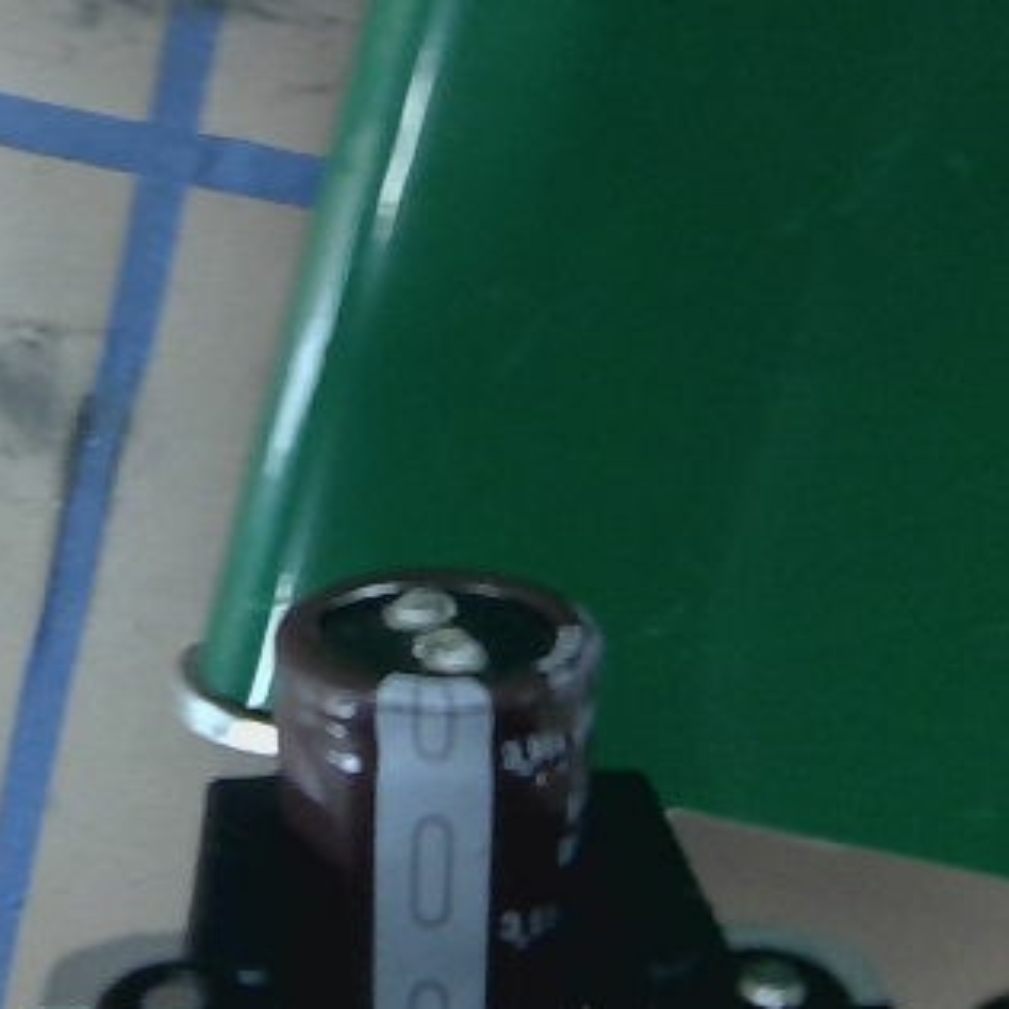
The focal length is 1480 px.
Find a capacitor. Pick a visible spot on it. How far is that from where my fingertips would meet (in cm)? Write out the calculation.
Where the fingertips would meet: pixel (423, 867), depth ~ 16.0 cm
Capacitor: pixel (432, 700), depth ~ 12.3 cm
Forward = object depth - fingertip depth = 12.3 - 16.0 = -3.7 cm
Right of the fingertips ~ -0.2 cm
Down from the fingertips ~ -2.8 cm
Distance = sqrt(forward**2 + right**2 + down**2) = sqrt((-3.7)**2 + (-0.2)**2 + (-2.8)**2) = 4.6 cm
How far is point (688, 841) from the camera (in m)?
0.324
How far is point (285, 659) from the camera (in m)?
0.132
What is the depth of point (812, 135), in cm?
21.1
